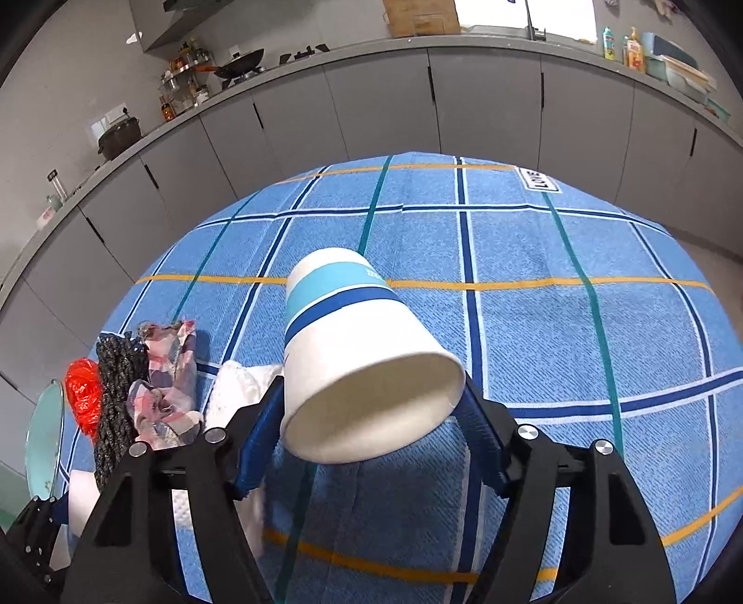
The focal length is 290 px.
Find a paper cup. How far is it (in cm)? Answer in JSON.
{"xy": [370, 382], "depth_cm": 11.9}
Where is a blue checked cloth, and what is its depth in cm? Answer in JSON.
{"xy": [413, 512], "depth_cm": 9.8}
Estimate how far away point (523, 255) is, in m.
0.171
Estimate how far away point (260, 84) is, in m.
0.962
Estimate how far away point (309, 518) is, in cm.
10.4
